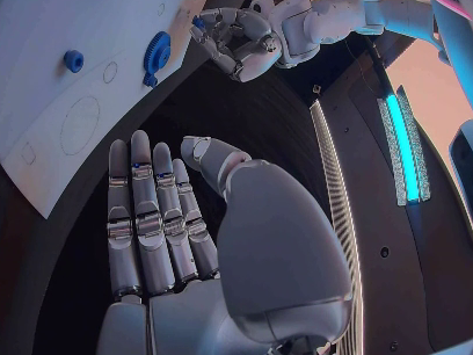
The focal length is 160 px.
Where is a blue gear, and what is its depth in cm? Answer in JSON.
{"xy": [158, 52], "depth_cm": 19.7}
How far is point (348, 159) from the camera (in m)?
1.757
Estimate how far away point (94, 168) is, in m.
0.213
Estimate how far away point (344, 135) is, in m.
1.913
